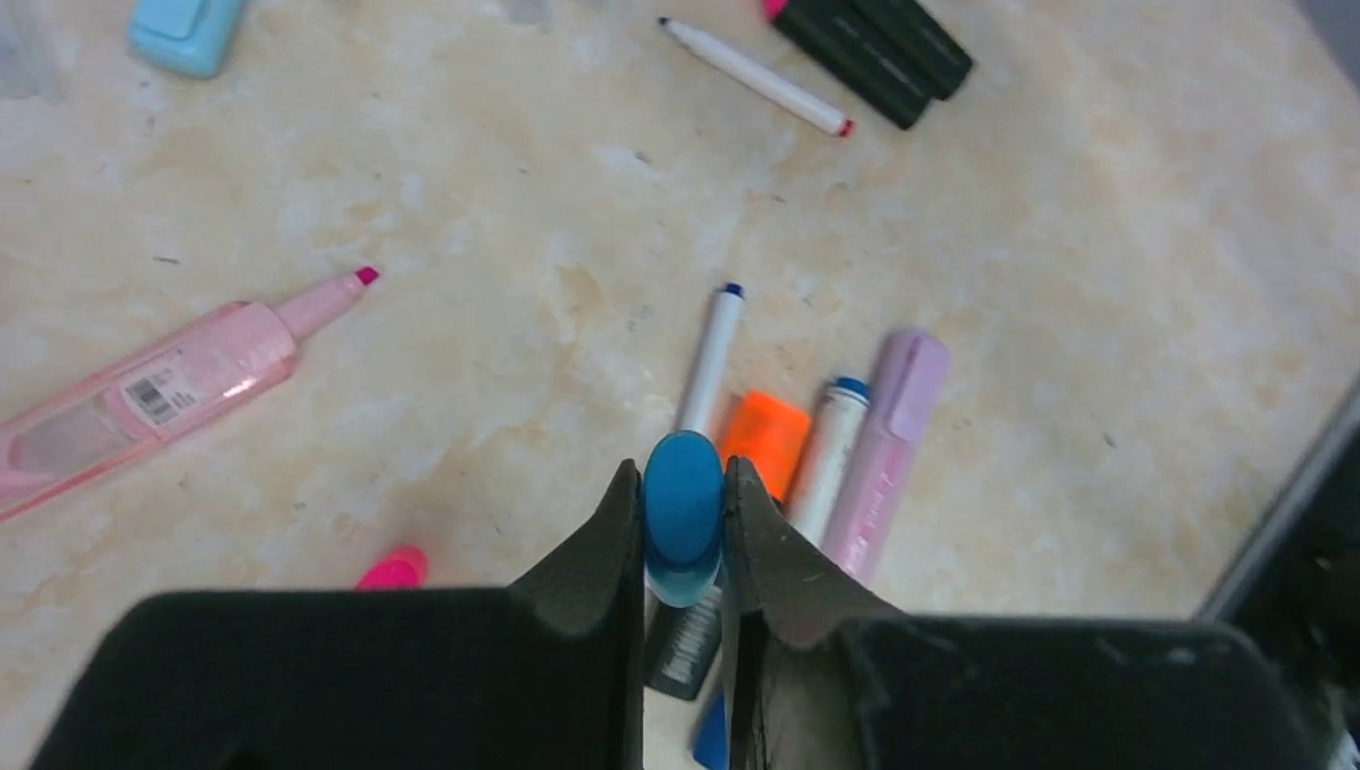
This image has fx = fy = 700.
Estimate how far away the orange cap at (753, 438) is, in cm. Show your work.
Real size ≈ 2.7 cm
Opposite edges: (727, 427), (797, 458)
Apparent size = √((797 - 727)² + (458 - 427)²) = 77 px
Depth = focal length × real size / apparent size = 700 × 2.7 / 77 = 24.5 cm
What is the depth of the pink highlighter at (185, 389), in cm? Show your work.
Real size ≈ 2.5 cm
Opposite edges: (160, 342), (203, 422)
Apparent size = √((203 - 160)² + (422 - 342)²) = 91 px
Depth = focal length × real size / apparent size = 700 × 2.5 / 91 = 19.2 cm
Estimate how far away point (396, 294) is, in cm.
22.8
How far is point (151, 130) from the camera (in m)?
0.213
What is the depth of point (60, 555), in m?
0.192
